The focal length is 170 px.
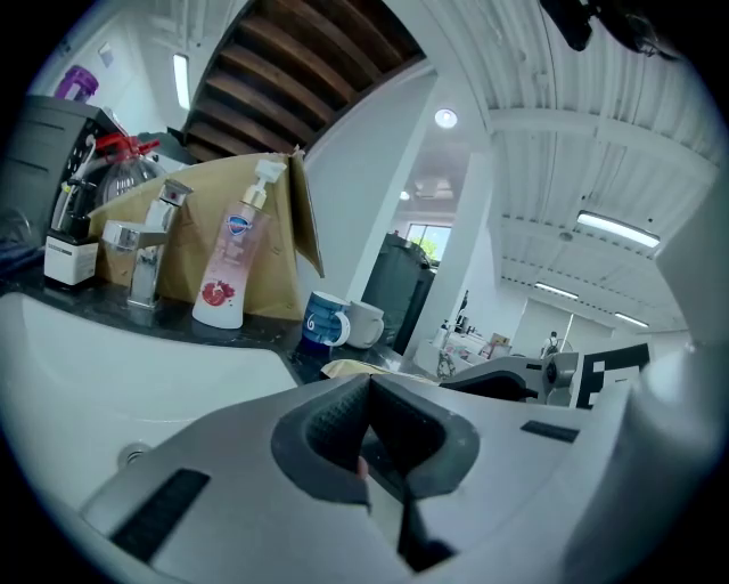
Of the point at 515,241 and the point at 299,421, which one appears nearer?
the point at 299,421

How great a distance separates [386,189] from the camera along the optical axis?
0.74 metres

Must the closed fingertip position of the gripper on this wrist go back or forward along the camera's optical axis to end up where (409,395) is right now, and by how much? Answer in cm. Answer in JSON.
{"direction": "back", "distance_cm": 3.6}

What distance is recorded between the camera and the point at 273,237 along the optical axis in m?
0.28

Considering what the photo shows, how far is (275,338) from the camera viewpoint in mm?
265

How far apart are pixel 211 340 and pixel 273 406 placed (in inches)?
8.10

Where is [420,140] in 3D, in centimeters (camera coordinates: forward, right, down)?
(77.3, 30.4, -83.9)

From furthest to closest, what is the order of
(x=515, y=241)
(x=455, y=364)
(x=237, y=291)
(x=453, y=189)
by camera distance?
(x=515, y=241) → (x=453, y=189) → (x=455, y=364) → (x=237, y=291)

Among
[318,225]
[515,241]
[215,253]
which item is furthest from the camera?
[515,241]

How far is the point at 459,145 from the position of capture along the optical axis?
1.66 meters

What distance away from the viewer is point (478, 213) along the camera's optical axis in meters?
1.24

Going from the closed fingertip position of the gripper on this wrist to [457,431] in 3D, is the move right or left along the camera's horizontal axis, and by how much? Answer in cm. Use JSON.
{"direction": "right", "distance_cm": 2.2}

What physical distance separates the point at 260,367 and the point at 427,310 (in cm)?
134.1

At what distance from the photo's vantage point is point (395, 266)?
103.4cm

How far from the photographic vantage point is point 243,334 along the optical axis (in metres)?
0.23

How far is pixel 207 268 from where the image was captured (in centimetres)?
18.9

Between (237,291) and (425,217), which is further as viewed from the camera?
(425,217)

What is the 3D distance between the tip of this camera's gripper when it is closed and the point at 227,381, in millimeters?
165

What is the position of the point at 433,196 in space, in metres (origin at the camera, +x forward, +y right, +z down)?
(2.893, 1.245, -1.736)

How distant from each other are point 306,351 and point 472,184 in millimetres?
1858

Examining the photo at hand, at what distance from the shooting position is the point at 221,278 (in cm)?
19.7

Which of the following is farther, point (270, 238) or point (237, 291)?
point (270, 238)

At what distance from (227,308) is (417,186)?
3433mm

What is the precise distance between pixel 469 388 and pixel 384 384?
0.13 metres

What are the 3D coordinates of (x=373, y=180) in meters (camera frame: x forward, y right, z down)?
(0.827, 0.032, -0.576)

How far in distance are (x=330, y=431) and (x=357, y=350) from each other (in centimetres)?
29.6

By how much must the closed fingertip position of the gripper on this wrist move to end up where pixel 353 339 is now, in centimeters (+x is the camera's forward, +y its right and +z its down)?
(24.6, -3.6, 5.3)
